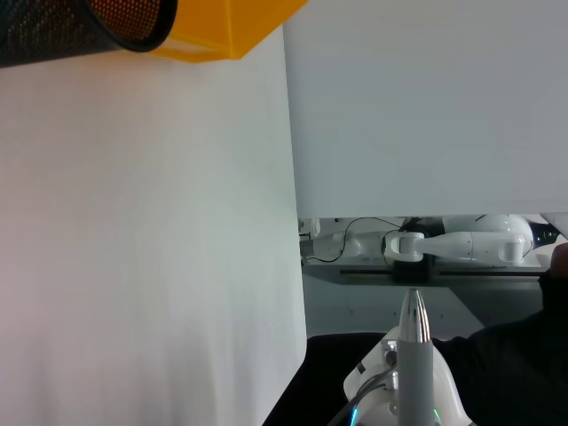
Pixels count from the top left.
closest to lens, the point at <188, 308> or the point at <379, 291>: The point at <188, 308>.
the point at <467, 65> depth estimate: 67 centimeters.
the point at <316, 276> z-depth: 217 centimeters.
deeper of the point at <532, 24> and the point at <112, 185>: The point at <532, 24>.
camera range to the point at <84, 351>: 33 centimeters.
